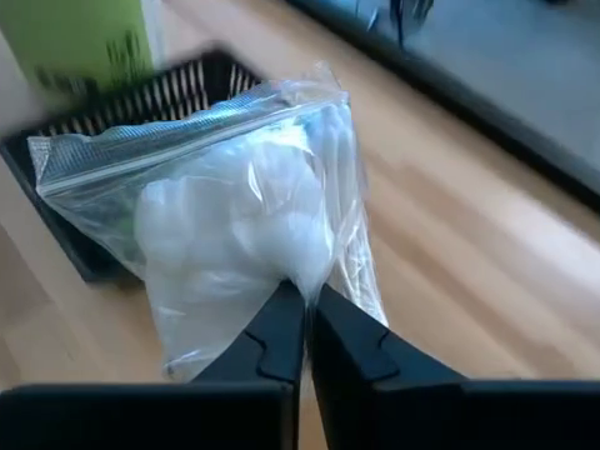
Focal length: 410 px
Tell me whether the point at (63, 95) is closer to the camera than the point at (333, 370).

no

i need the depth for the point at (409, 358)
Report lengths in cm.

approx. 6.6 centimeters

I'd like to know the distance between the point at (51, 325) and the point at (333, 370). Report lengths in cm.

approx. 19.7 centimeters

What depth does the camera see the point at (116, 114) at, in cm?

approx. 24.3 centimeters

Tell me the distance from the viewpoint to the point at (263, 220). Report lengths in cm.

approx. 11.5 centimeters

